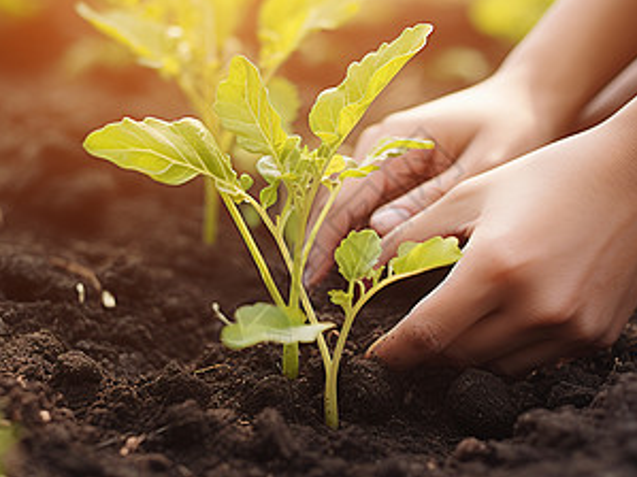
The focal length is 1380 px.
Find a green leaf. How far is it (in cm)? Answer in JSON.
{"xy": [165, 152], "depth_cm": 60.0}
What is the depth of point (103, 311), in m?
0.74
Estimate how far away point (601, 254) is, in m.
0.63
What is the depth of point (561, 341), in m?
0.65
